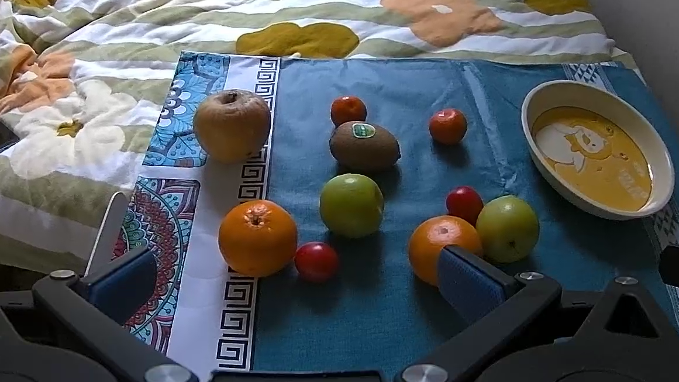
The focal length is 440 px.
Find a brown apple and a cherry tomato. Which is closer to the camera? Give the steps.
Brown apple: at (233, 125), depth ≈ 38.7 cm
Cherry tomato: at (316, 261), depth ≈ 32.5 cm
Depths: 32.5 < 38.7
Closer: cherry tomato
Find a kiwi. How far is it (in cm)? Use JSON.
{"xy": [364, 145], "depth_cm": 39.2}
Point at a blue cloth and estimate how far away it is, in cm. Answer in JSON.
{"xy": [421, 96], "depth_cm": 48.6}
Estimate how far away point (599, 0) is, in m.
1.112
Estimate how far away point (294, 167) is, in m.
0.419
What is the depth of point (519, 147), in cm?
42.3
